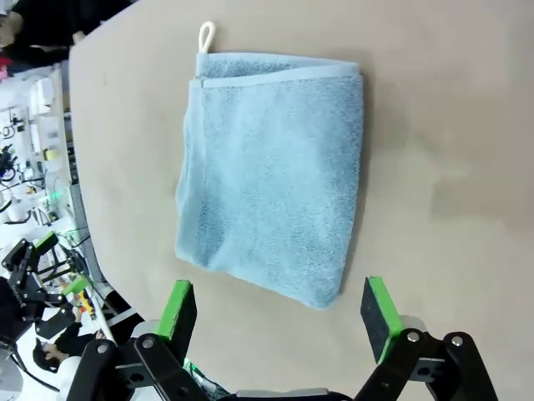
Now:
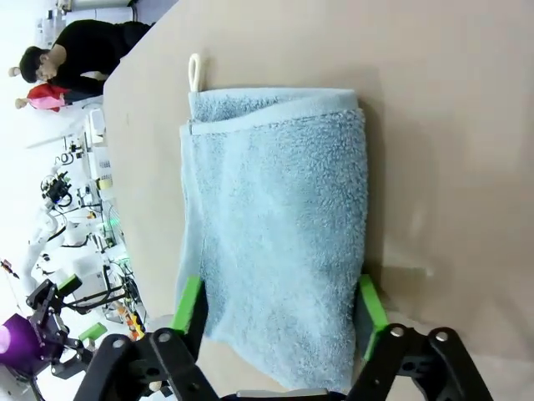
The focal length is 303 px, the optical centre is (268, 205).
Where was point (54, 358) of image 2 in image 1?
[36, 318]
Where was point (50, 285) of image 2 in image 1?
[27, 244]
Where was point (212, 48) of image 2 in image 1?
[223, 19]
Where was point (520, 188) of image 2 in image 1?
[462, 131]
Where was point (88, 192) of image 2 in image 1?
[28, 167]
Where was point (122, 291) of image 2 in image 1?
[66, 266]
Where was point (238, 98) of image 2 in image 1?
[251, 60]
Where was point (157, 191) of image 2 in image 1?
[138, 148]
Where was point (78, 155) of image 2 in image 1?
[19, 129]
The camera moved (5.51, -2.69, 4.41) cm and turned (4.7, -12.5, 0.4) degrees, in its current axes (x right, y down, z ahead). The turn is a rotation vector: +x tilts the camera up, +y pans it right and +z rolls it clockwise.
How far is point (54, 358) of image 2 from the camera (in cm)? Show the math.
Match in image 1: (36, 318)
Lens distortion: too large to triangulate
Estimated depth ~ 30.7 cm
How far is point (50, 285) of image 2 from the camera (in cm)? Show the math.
Match in image 1: (27, 244)
Lens distortion: too large to triangulate
Estimated depth ~ 37.4 cm
